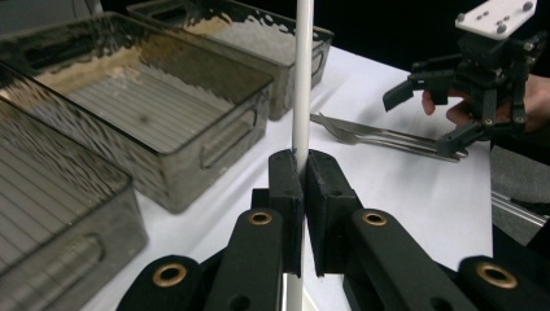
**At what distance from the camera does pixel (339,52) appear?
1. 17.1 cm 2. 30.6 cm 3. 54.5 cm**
3

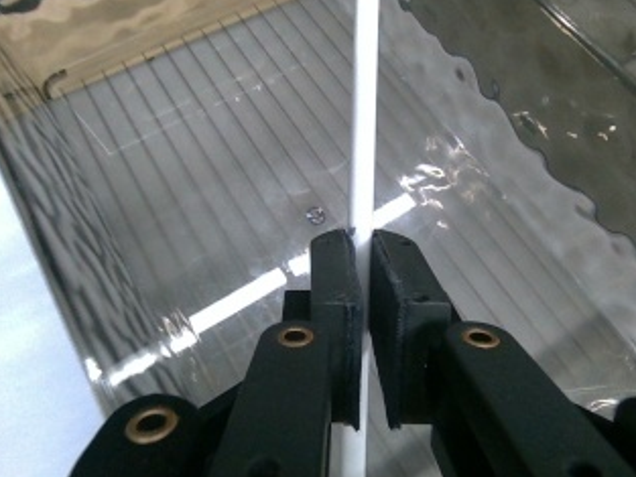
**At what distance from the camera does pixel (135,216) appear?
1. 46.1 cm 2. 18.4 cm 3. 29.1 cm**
2

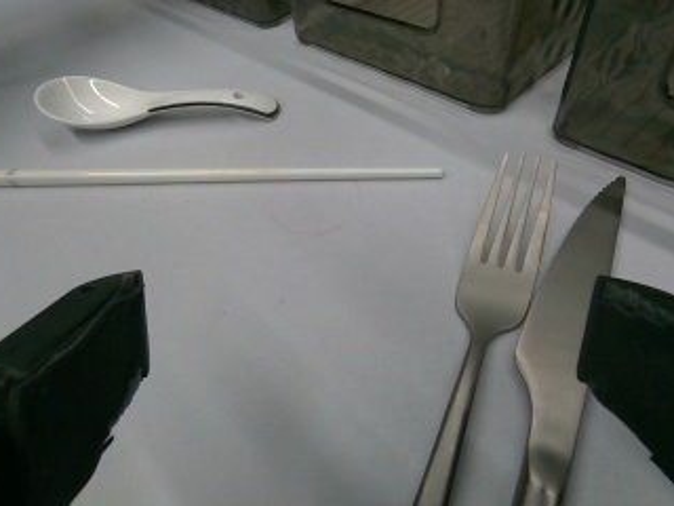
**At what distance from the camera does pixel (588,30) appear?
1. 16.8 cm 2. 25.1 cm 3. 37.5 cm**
1

